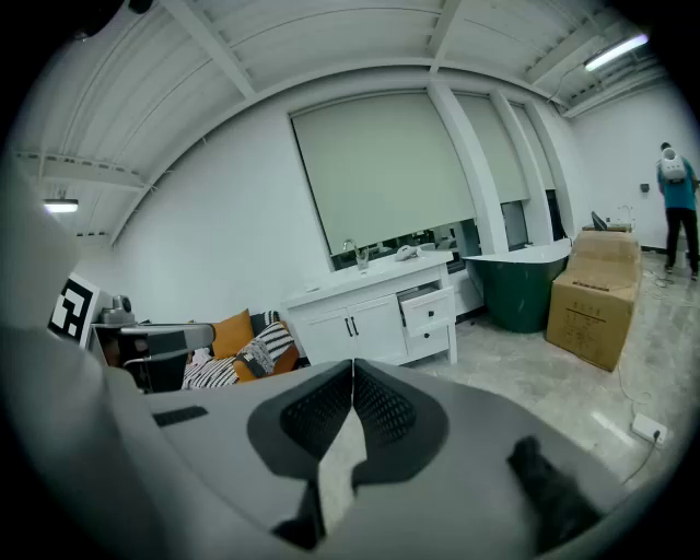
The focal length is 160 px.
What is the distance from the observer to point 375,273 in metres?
0.89

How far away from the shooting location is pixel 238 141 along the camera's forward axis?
1.22 meters

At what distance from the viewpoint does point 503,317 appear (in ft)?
3.40

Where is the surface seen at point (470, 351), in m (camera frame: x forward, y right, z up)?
(1.054, 0.913, -0.557)

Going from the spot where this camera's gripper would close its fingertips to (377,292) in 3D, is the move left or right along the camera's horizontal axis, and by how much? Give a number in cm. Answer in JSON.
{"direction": "right", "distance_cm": 15.3}

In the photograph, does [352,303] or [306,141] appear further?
[306,141]

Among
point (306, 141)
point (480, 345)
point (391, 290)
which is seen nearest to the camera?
point (391, 290)

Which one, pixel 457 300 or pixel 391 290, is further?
pixel 457 300

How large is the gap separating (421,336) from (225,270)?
6.004 feet

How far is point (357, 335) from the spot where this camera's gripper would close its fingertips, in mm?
927

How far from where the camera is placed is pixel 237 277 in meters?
1.43

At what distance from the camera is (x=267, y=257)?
1393 mm

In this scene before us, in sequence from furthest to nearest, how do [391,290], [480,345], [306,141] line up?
[306,141] > [480,345] > [391,290]

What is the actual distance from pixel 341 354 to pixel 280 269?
90.4 cm

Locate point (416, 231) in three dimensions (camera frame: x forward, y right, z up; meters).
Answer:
(1.522, 0.624, 0.471)

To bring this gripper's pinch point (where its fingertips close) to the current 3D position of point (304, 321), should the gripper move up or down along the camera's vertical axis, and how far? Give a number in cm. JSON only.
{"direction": "down", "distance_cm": 20.2}

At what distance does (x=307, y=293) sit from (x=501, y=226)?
6.326 ft

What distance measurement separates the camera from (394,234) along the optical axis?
1532 millimetres

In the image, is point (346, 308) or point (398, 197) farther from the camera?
point (398, 197)

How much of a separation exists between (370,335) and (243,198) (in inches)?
64.33

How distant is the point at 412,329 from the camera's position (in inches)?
33.29

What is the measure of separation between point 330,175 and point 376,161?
47.3cm

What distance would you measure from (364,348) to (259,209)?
1.46 m

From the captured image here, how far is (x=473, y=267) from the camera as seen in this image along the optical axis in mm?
1121

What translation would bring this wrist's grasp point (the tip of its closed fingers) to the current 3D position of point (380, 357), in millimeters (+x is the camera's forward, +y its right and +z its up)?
(907, 188, -455)

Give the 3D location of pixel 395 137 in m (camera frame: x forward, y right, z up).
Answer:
(1.355, 0.441, 1.457)

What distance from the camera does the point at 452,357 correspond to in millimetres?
1018
